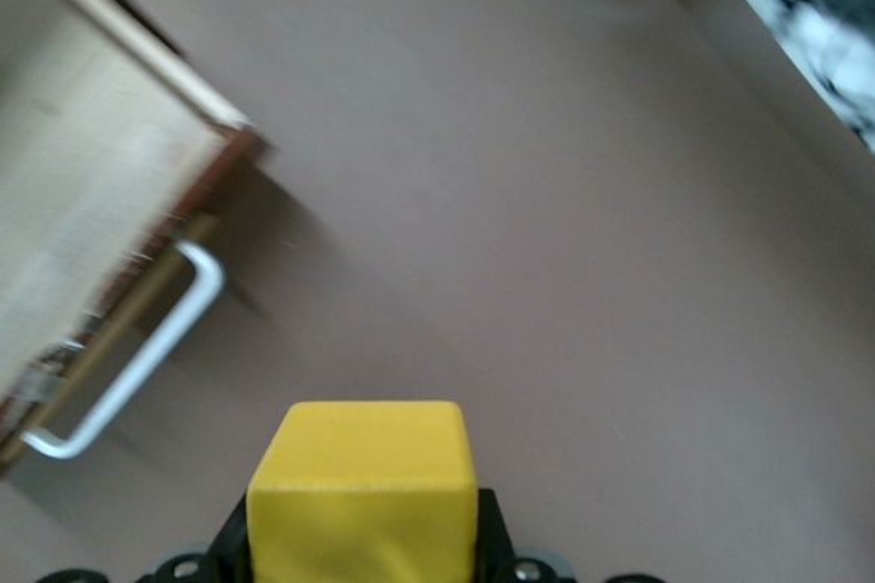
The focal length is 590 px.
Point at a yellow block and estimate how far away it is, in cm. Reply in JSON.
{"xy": [360, 502], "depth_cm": 12.4}
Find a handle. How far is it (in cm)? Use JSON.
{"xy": [210, 276], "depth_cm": 36.2}
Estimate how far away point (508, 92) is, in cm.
50.7
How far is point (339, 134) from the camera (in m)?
0.507
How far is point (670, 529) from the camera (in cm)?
52.7
